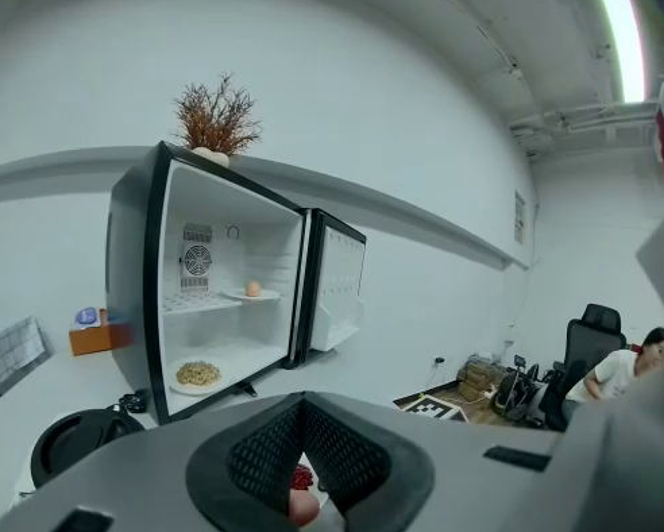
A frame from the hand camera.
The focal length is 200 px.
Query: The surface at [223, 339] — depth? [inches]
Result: 22.1
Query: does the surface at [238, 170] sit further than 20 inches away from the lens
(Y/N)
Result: Y
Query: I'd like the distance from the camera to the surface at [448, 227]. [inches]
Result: 56.4
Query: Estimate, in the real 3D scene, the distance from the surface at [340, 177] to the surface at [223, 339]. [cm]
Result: 82.4
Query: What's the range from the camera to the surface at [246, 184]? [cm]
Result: 37.0
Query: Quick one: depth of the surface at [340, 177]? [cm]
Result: 91.4
